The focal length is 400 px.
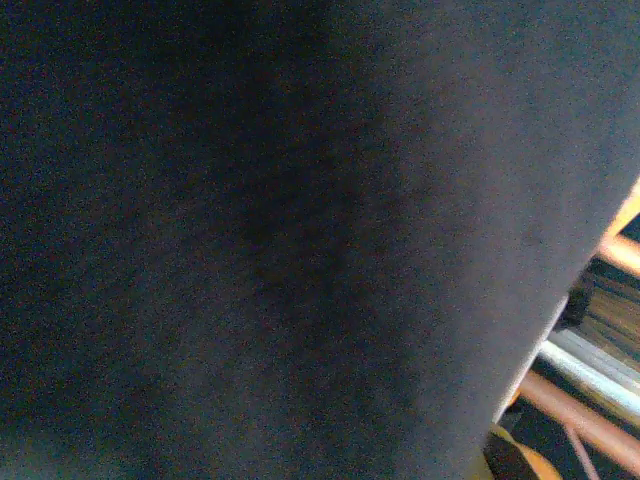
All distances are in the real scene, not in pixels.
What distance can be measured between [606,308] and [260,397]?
24.66 inches

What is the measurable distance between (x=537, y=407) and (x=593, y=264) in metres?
0.274

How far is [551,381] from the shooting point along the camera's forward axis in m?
0.640

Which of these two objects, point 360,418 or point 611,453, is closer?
point 360,418

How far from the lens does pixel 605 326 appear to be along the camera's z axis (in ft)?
1.839

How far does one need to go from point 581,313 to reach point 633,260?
0.265 ft

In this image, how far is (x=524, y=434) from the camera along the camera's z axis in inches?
24.04

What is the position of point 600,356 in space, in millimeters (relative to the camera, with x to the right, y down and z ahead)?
(440, 178, 610)

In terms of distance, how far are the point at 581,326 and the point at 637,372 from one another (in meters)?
0.102

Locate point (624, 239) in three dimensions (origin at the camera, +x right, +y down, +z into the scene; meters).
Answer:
(0.337, -0.003, 0.431)

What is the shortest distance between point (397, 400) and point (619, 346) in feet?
2.233

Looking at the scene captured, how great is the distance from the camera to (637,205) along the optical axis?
1.269 ft

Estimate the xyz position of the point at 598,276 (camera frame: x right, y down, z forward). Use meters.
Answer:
(0.355, 0.043, 0.496)

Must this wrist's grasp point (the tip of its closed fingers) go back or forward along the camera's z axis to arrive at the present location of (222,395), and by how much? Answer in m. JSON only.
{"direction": "back", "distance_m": 0.044}

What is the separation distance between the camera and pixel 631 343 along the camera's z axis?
1.811 ft

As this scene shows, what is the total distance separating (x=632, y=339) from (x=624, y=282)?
12.6cm

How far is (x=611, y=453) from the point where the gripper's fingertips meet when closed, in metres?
0.714

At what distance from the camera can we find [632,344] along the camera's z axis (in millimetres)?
550

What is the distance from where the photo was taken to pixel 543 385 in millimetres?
639

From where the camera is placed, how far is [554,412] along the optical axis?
61.9 cm

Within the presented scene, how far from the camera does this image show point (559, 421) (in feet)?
2.011

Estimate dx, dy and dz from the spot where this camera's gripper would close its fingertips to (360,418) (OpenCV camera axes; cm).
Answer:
(0.5, -0.8, -3.5)
